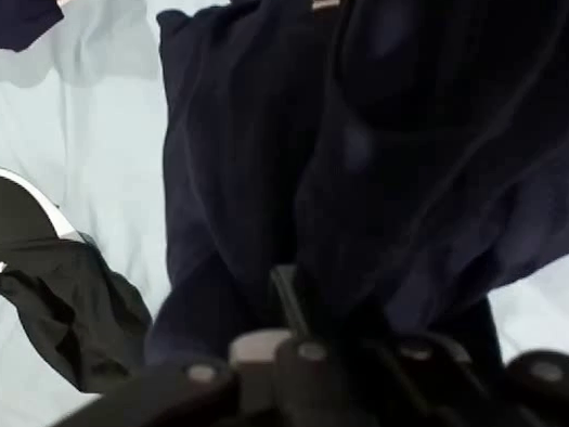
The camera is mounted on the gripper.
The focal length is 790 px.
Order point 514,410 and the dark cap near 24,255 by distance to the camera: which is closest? point 514,410
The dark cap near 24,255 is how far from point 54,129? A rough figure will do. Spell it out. five inches
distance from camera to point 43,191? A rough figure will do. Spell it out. twenty-seven inches
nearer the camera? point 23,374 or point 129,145 point 129,145
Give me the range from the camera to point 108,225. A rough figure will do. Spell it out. twenty-seven inches
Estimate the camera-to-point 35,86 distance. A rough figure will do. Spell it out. twenty-four inches
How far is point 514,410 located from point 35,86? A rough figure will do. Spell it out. twenty-two inches
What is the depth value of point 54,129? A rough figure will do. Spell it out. twenty-five inches
